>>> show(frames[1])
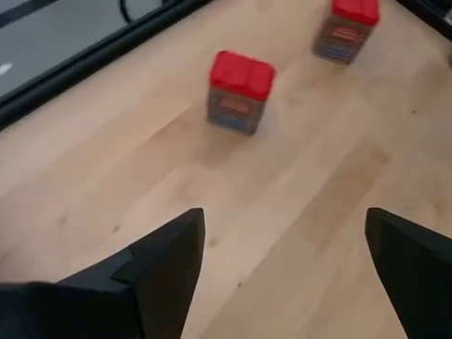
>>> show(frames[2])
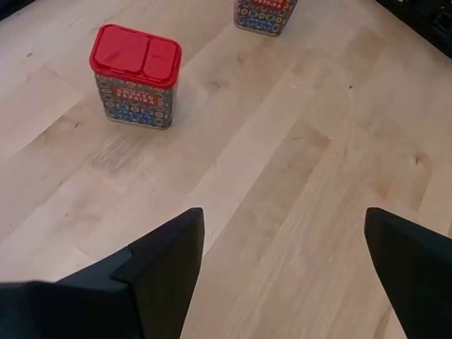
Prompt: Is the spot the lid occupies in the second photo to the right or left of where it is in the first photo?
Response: Left.

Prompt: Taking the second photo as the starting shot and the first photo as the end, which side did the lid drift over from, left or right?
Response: Left.

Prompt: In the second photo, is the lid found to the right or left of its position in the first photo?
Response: Left.

